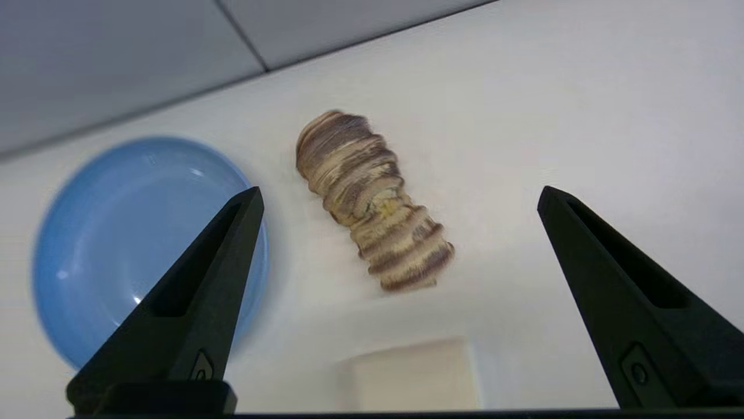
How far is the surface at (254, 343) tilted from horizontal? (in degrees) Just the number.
0
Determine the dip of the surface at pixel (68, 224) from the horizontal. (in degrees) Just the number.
51
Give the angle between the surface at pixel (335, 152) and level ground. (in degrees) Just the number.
6
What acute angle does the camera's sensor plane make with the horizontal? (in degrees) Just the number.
13
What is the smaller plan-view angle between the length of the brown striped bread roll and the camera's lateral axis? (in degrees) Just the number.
54
